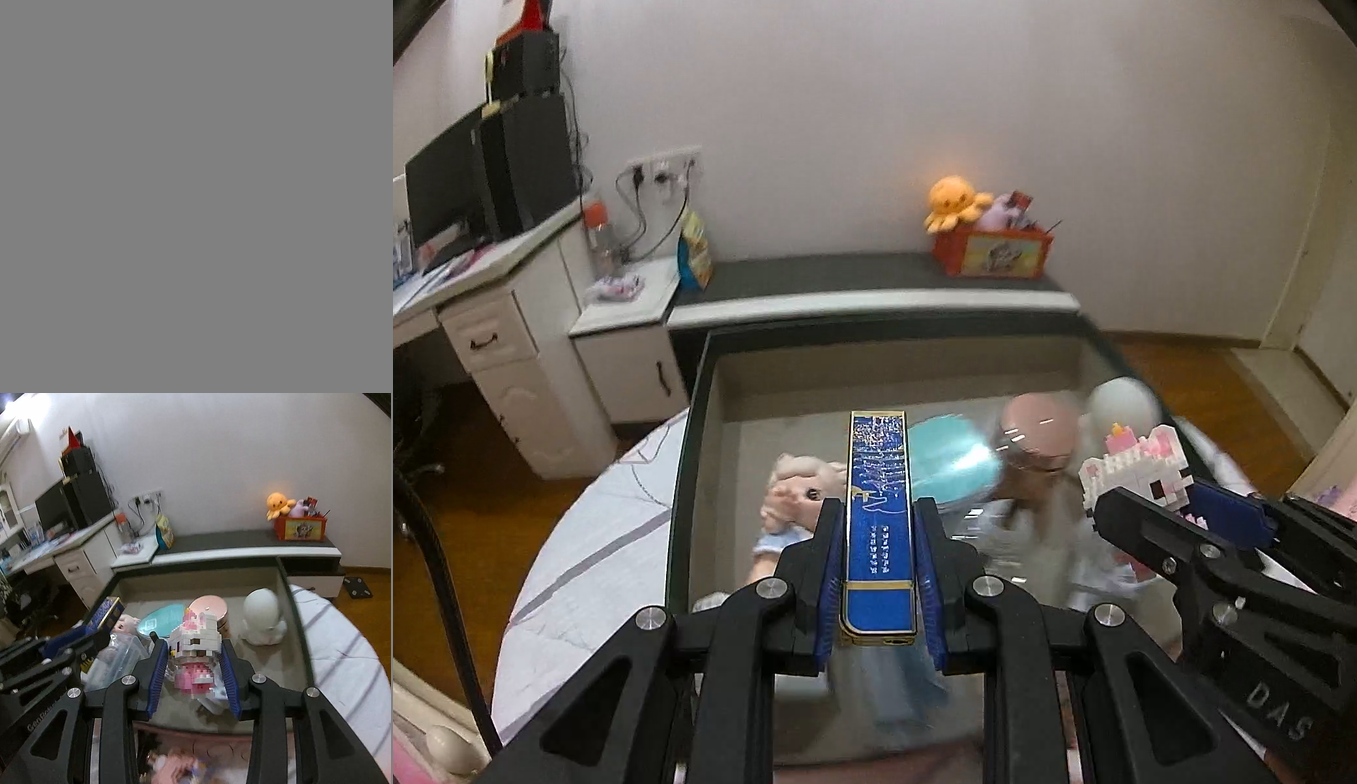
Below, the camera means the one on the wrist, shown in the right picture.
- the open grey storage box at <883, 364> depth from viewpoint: 26.4cm
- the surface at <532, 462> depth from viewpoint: 89.1cm
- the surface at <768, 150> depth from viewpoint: 97.0cm
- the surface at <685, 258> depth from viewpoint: 96.3cm
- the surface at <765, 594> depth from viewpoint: 7.2cm
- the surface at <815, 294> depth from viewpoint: 101.8cm
